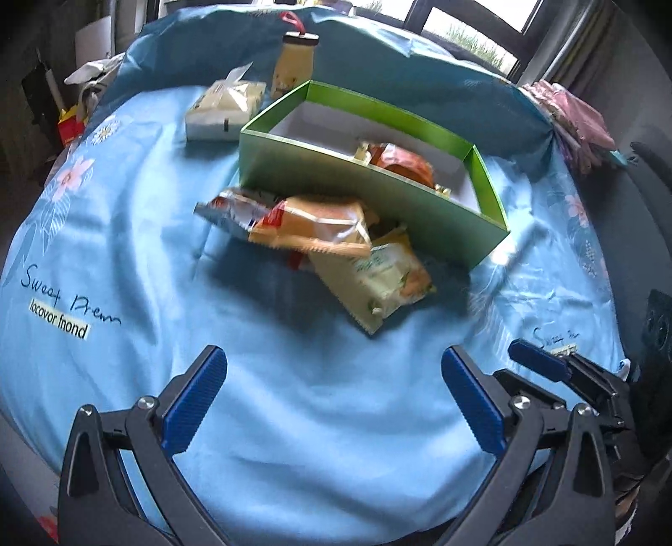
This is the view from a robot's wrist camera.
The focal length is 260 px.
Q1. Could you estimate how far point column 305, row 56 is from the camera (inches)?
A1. 12

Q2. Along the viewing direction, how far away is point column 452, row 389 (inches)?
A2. 4

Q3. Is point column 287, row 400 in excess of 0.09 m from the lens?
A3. yes

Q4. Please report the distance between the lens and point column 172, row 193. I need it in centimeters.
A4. 21

